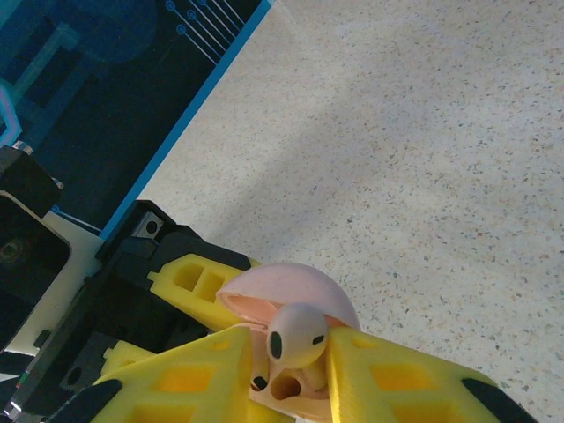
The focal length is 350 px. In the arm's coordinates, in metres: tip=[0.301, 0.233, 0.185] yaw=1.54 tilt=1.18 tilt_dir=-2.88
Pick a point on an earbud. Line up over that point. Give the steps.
Earbud: pixel (298, 330)
Spot straight below the gripper: (288, 343)
Offset right in the image ≈ 0.010 m
Offset up in the image ≈ -0.001 m
Image right, in the arm's axes = (cos(yaw), sin(yaw)) = (cos(1.54), sin(1.54)) = (0.031, 1.000)
Image up, in the arm's axes = (-sin(yaw), cos(yaw)) = (-1.000, 0.031)
Move = offset right × image right + offset up × image up = 0.010 × (0.031, 1.000) + (-0.001) × (-1.000, 0.031) = (0.001, 0.010) m
New position = tip + move = (0.301, 0.233) + (0.001, 0.010) = (0.302, 0.243) m
Length of the move = √(0.001² + 0.010²) = 0.010 m
Already lined up (within 0.02 m)? 0.010 < 0.02, so yes
